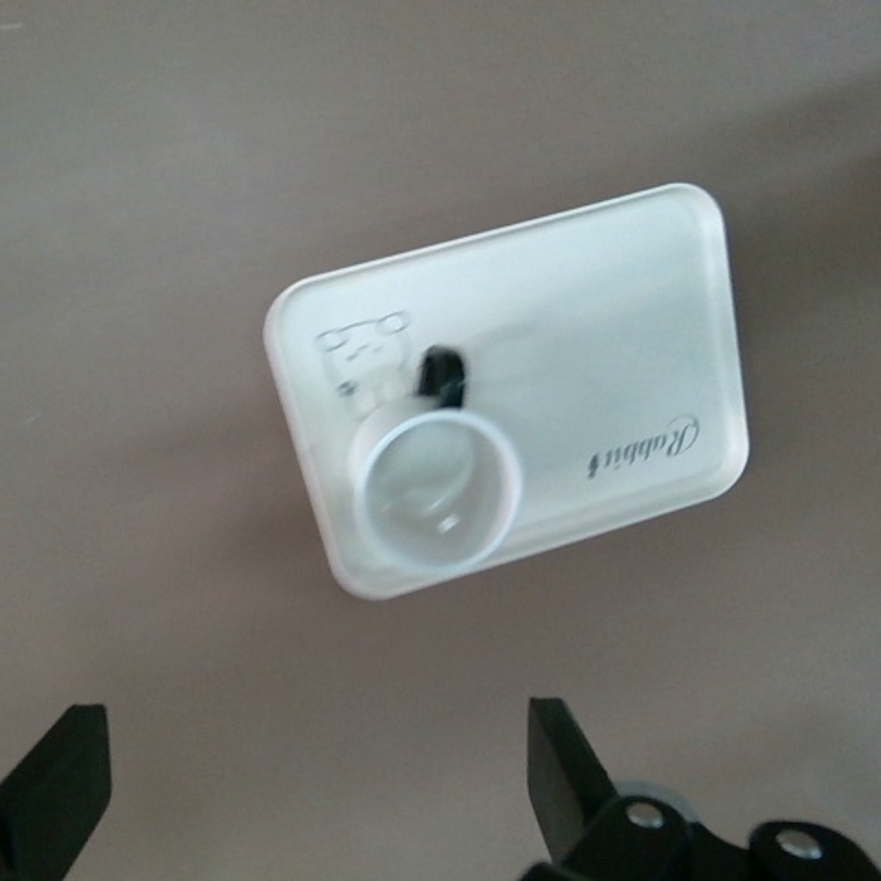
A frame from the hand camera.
### If the centre marker had to be moved to sit on the tray at (612, 342), should the marker go left or right?
right

### Suppose a camera move to centre the tray at (612, 342) is too large. Which side of centre will the tray at (612, 342) end up on, left or right?
left

